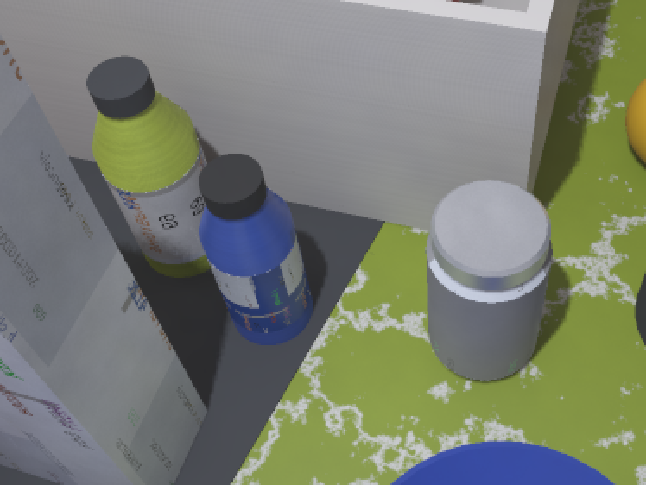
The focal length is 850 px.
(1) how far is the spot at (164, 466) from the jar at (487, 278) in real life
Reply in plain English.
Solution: Close to 0.187 m.
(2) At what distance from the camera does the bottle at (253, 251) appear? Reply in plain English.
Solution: I'd estimate 0.414 m.
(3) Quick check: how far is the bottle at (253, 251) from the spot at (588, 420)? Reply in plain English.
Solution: Roughly 0.196 m in a straight line.
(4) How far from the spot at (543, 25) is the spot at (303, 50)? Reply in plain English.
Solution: approx 0.123 m
